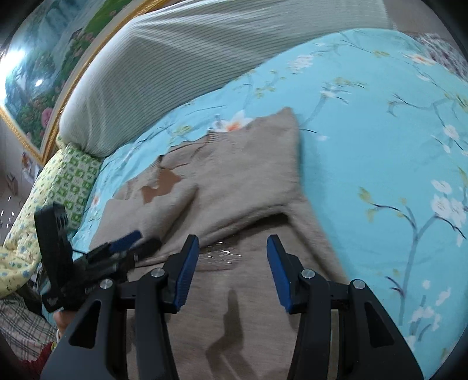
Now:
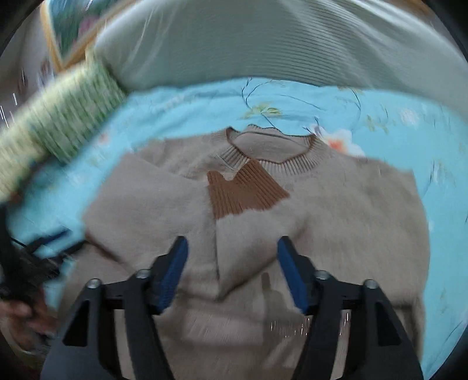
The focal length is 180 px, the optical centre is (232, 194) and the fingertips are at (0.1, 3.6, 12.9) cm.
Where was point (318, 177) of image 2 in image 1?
[213, 158]
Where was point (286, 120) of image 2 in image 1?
[195, 130]
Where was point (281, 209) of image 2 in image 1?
[176, 189]
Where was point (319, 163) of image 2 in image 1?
[214, 148]
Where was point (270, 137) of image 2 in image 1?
[181, 148]
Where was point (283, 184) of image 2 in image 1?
[188, 174]
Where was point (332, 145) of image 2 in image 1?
[229, 129]
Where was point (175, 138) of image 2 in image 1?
[133, 178]
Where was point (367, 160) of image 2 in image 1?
[252, 123]
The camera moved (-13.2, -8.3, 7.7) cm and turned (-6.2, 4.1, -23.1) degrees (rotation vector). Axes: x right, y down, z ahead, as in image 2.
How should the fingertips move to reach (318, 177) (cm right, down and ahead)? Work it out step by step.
Match in image 1: (213, 158)
Lens distortion: too large to triangulate
Depth by eye ≈ 21.0 cm
Right of the camera ≈ 11.0 cm
Down from the camera ≈ -2.2 cm
From the fingertips = (right, down, depth) - fingertips = (11.0, -2.2, 21.0) - (0.1, 3.6, 12.9) = (10.9, -5.8, 8.1) cm
Between the fingers? no
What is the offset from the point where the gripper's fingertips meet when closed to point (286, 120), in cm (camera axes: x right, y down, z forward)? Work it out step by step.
Match in image 1: (195, 130)
Lens distortion: too large to triangulate
Depth by eye ≈ 27.2 cm
Right of the camera ≈ 9.1 cm
Down from the camera ≈ -12.3 cm
From the fingertips = (right, down, depth) - fingertips = (9.1, -12.3, 27.2) - (0.1, 3.6, 12.9) = (9.0, -15.9, 14.3) cm
Between the fingers? no
